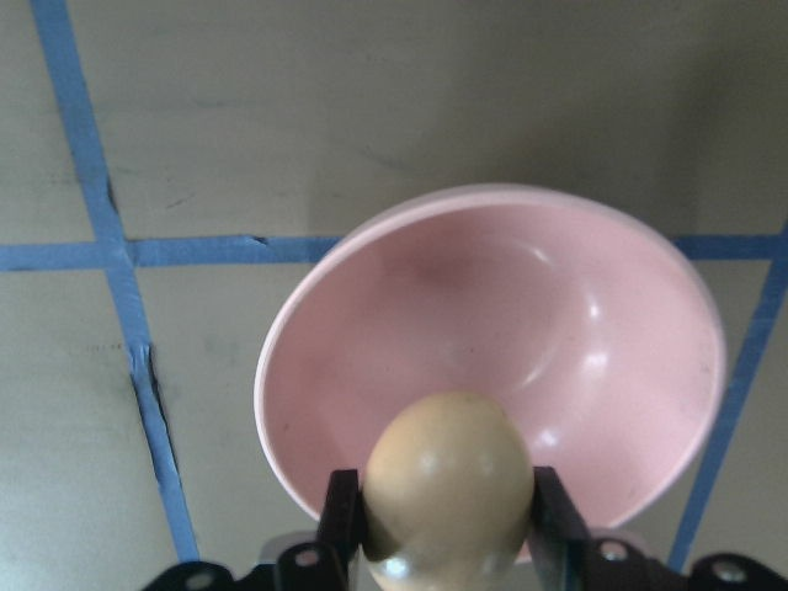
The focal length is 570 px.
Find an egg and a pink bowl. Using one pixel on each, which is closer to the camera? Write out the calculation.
Egg: at (447, 491), depth ≈ 12.9 cm
Pink bowl: at (532, 298), depth ≈ 19.9 cm
Compare the depths: 12.9 < 19.9
Closer: egg
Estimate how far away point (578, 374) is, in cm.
20.7
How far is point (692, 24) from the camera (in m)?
0.17
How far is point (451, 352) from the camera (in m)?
0.21
